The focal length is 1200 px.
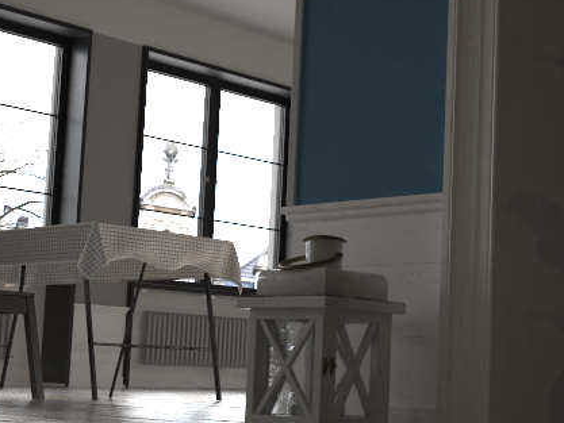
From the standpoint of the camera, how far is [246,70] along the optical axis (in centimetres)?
1024

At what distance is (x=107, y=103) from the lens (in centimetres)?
923

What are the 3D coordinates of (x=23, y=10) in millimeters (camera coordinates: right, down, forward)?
(-1804, -1422, 8791)

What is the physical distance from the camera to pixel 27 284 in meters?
7.21

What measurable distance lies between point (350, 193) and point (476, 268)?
488 millimetres

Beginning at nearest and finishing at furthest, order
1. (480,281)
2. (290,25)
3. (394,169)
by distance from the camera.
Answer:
1. (480,281)
2. (394,169)
3. (290,25)

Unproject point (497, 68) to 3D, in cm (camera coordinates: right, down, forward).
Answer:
(51, -34, 280)

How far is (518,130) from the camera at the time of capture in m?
2.85

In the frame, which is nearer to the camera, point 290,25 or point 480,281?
point 480,281

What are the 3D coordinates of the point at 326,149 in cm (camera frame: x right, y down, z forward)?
(12, -17, 322)

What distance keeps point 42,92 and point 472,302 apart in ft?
144

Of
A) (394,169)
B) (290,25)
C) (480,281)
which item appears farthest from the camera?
(290,25)

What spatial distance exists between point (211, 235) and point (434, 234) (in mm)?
7261

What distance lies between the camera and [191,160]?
50166 millimetres

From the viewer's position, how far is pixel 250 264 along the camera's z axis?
52059 mm

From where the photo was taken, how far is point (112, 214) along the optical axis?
9.20m

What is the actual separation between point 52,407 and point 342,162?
1768mm

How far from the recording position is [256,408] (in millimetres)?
2827

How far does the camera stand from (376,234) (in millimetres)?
3047

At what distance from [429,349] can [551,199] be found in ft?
1.59

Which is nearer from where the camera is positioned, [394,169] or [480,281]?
[480,281]

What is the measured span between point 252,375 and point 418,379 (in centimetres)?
40
